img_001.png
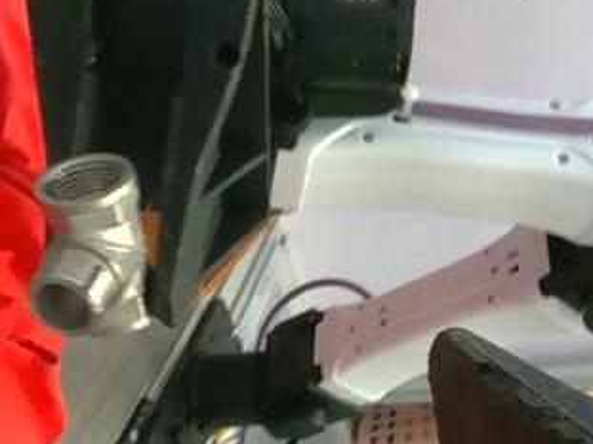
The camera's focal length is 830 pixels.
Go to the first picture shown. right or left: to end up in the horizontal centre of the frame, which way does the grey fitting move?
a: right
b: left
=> a
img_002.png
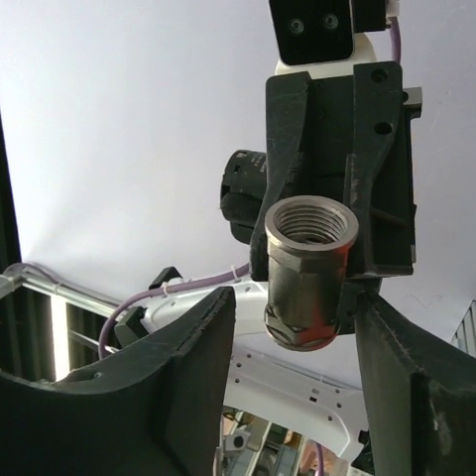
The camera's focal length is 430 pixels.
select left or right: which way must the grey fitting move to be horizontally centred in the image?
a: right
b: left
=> b
